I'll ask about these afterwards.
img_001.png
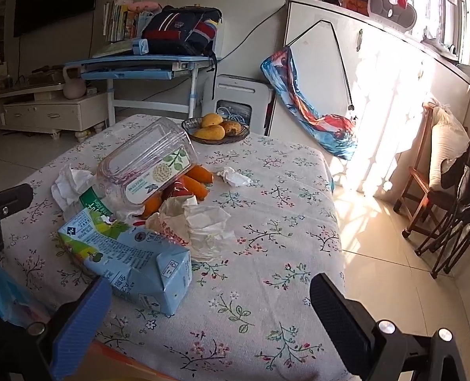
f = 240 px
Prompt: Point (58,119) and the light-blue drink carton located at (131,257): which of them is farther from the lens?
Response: point (58,119)

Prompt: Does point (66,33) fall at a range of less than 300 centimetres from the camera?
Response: yes

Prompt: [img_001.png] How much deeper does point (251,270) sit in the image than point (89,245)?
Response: roughly 5.3 centimetres

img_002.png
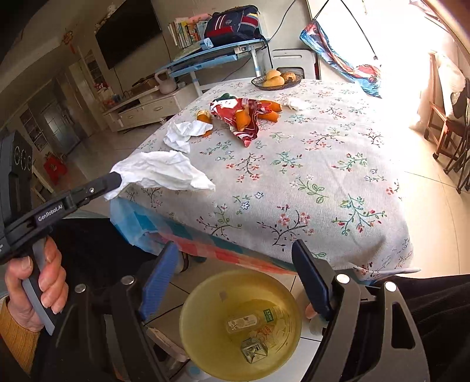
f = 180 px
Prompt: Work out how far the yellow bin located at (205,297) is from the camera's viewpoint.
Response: roughly 32.4 centimetres

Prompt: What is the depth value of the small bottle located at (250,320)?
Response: roughly 39.5 centimetres

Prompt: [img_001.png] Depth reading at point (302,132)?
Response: roughly 122.7 centimetres

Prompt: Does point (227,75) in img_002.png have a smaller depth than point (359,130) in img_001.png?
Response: no

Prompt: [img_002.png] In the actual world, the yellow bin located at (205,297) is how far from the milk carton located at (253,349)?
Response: roughly 16.1 centimetres

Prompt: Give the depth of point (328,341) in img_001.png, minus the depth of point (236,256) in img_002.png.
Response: -18.4 centimetres

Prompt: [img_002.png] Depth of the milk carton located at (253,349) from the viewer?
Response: roughly 27.8 centimetres

